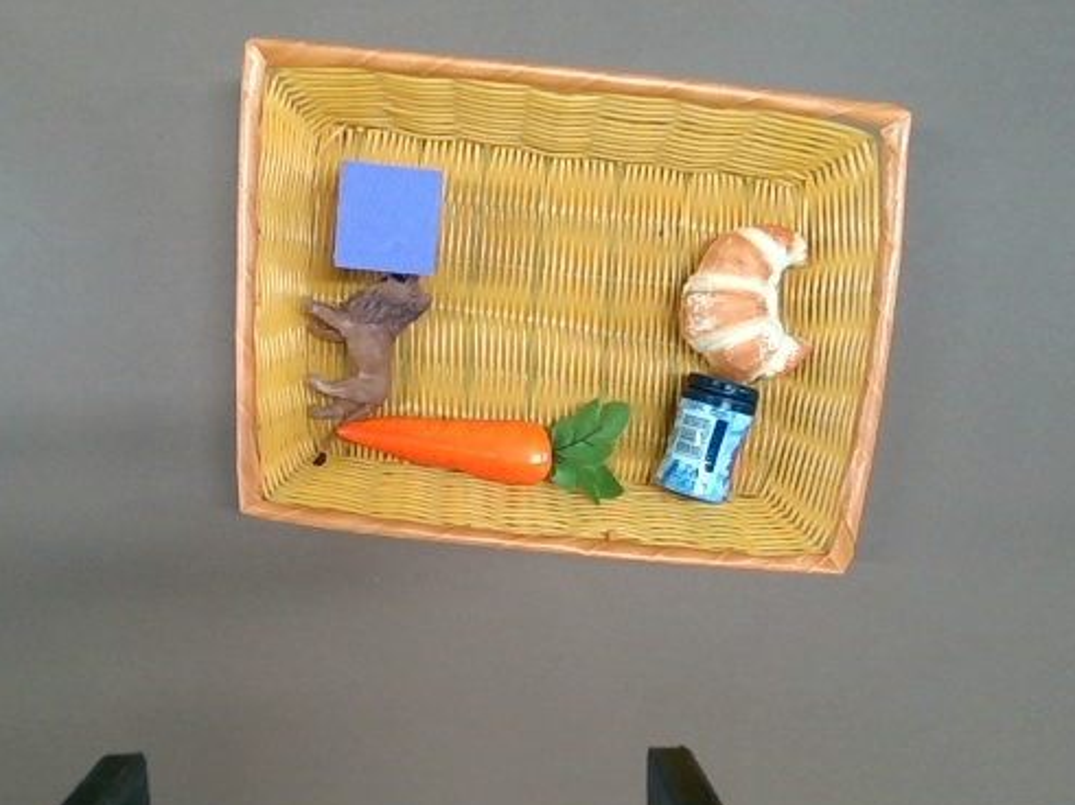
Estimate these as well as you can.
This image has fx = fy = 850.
A straight line from the croissant at pixel 727,313 to the brown basket at pixel 592,182 would be twelve centimetres long.
The width across the brown basket works out to thirty-nine centimetres.
From the lens, the croissant is about fifty-three centimetres away.
